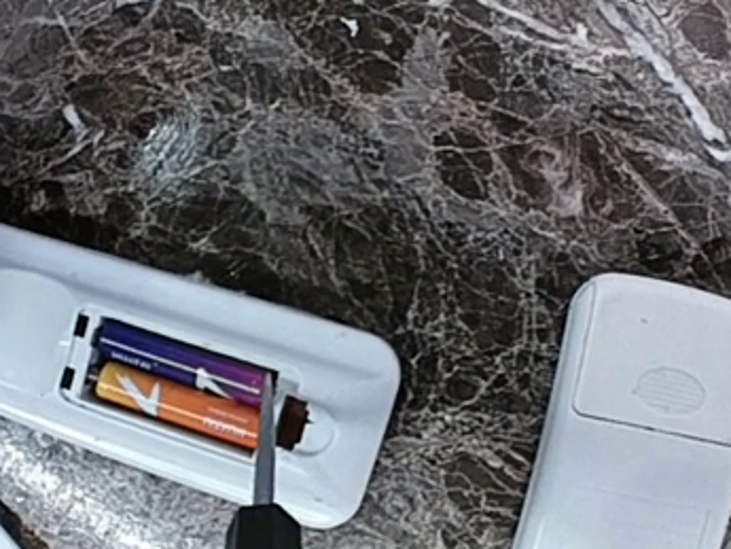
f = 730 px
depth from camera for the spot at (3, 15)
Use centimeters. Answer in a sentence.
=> The spot at (3, 15) has a depth from the camera of 19.2 cm.
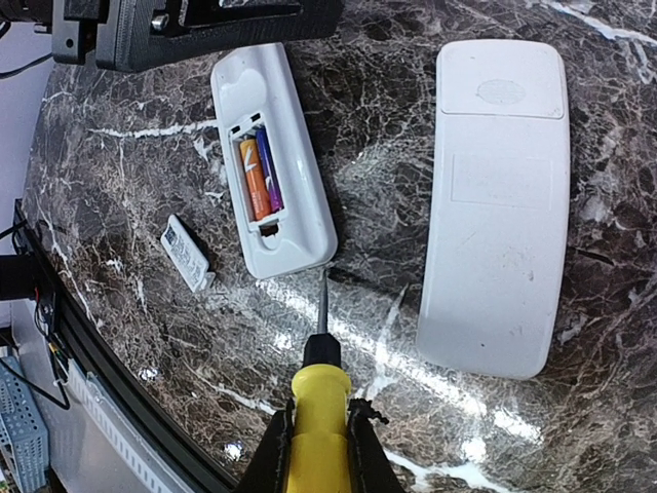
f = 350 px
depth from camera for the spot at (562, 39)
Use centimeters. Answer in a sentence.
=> The spot at (562, 39) has a depth from the camera of 11.1 cm.
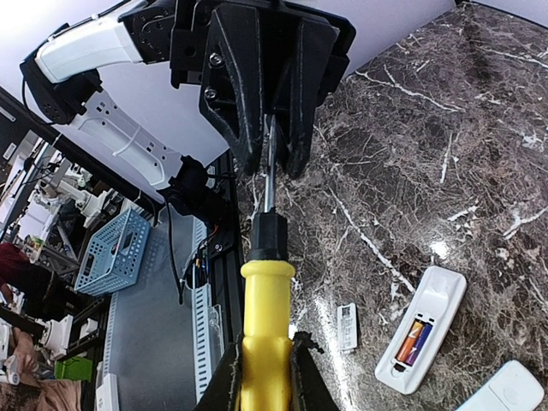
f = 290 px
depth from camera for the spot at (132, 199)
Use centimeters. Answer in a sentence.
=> The spot at (132, 199) has a depth from the camera of 76.6 cm.
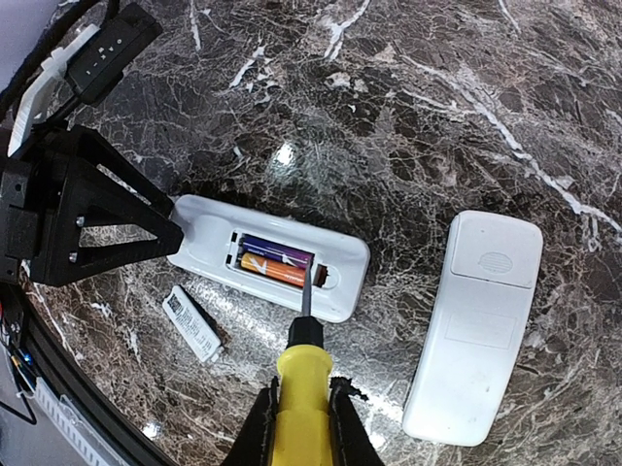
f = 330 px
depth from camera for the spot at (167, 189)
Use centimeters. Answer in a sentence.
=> The spot at (167, 189) has a depth from the camera of 23.5 cm.
